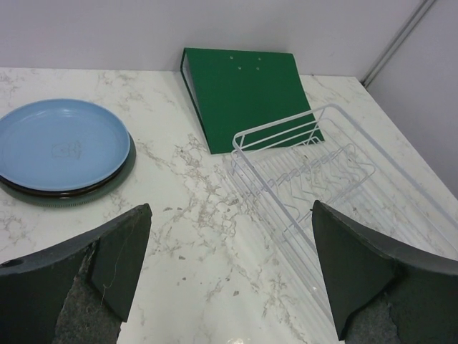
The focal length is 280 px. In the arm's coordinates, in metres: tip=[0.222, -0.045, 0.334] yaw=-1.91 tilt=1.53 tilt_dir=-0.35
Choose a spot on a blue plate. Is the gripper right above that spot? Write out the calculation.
Blue plate: pixel (62, 145)
Going straight down, the gripper lands at: (175, 319)
Offset right in the image ≈ -0.223 m
Offset up in the image ≈ 0.248 m
Image right, in the arm's axes = (cos(yaw), sin(yaw)) = (cos(-1.91), sin(-1.91)) = (-0.333, -0.943)
Image up, in the arm's axes = (-sin(yaw), cos(yaw)) = (0.943, -0.333)
Move = offset right × image right + offset up × image up = -0.223 × (-0.333, -0.943) + 0.248 × (0.943, -0.333) = (0.308, 0.128) m
New position = tip + move = (0.222, -0.045) + (0.308, 0.128) = (0.530, 0.083) m
Length of the move = √(0.308² + 0.128²) = 0.334 m
Lined up (within 0.02 m)? 0.334 ≥ 0.02, so no
